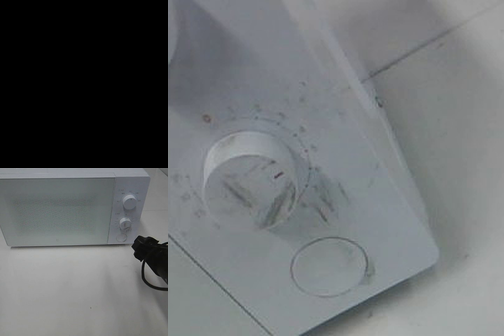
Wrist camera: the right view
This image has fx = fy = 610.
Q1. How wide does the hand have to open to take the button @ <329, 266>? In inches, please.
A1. 1.4 inches

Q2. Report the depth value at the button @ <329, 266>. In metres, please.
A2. 0.281 metres

